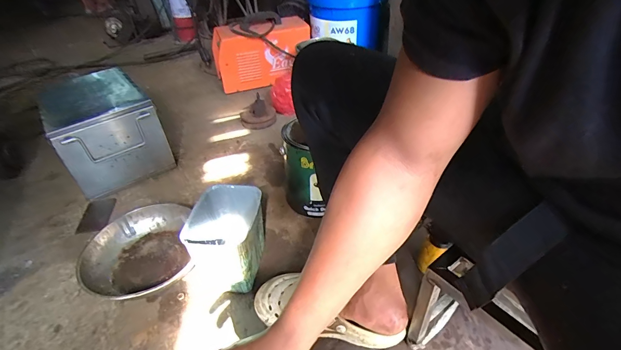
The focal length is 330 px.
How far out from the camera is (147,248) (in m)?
0.809

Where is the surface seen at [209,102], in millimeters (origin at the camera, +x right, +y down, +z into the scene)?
(-464, -332, 1517)

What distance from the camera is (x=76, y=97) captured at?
3.297 feet

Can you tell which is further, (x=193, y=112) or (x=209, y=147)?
(x=193, y=112)

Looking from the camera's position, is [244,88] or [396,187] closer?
[396,187]

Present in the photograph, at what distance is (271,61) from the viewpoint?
1.466 metres

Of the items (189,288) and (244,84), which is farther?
(244,84)

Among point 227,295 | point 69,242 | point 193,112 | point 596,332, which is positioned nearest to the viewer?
point 596,332

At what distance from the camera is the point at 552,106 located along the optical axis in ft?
0.611

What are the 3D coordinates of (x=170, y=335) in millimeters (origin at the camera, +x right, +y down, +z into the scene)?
(-265, 303, 622)

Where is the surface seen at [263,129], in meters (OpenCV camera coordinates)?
(-0.175, -0.172, 1.240)

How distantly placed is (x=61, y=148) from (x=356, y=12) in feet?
3.496

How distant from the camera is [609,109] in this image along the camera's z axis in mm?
165

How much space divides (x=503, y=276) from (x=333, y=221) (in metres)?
0.150

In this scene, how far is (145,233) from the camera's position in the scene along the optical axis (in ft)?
2.728

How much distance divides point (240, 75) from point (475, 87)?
1385 millimetres

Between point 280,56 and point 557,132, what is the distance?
138.5 cm

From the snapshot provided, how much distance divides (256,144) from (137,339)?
685 mm

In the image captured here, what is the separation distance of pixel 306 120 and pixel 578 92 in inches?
13.80

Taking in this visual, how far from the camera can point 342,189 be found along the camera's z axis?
31.7 centimetres

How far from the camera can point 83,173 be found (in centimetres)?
92.8

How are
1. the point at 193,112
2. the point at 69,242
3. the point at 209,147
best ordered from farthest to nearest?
the point at 193,112 > the point at 209,147 > the point at 69,242

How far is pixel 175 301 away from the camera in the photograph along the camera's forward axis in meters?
0.677
